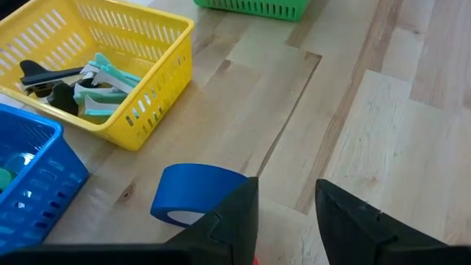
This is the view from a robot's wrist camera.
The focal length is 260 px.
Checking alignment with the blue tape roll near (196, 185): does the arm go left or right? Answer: left
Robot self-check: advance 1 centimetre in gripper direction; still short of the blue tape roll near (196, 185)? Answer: Yes
